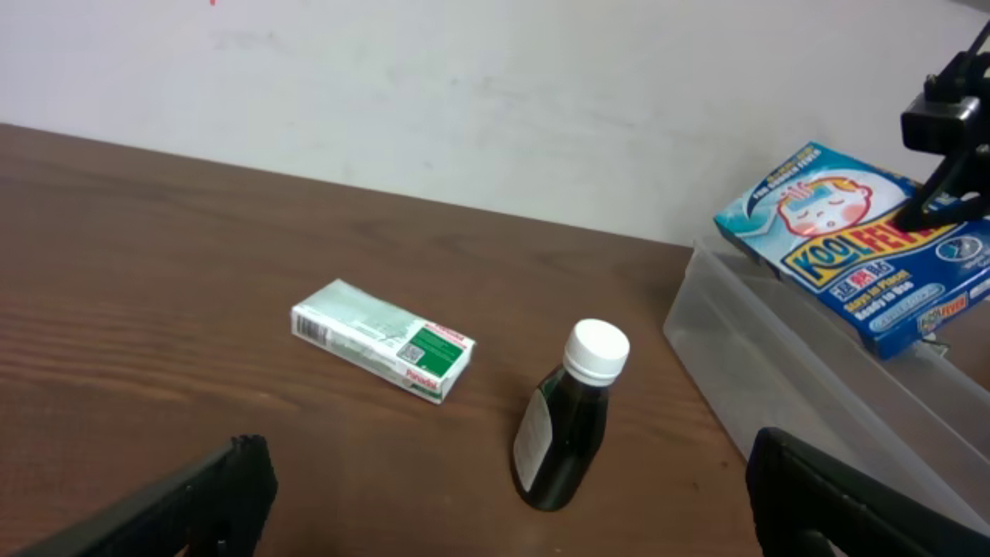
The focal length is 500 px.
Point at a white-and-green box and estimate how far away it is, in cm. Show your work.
Position in the image: (410, 350)
Edge pixels: (365, 367), (393, 307)
Size in the image = sqrt((393 - 365)^2 + (367 - 307)^2) = 66 px
Physical size ≈ 4.7 cm
Depth = focal length * physical size / size in the image = 500 * 4.7 / 66 = 35.6 cm
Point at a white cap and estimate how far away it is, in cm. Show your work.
Position in the image: (596, 350)
Edge pixels: (581, 381), (610, 323)
Size in the image = sqrt((610 - 581)^2 + (381 - 323)^2) = 65 px
Physical size ≈ 3.4 cm
Depth = focal length * physical size / size in the image = 500 * 3.4 / 65 = 26.2 cm
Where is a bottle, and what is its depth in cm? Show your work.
Position in the image: (562, 427)
Edge pixels: (530, 399), (604, 428)
Size in the image = sqrt((604 - 530)^2 + (428 - 399)^2) = 79 px
Physical size ≈ 4.2 cm
Depth = focal length * physical size / size in the image = 500 * 4.2 / 79 = 26.6 cm
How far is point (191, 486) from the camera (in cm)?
7.2
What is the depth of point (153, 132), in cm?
54.0
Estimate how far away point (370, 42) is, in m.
0.510
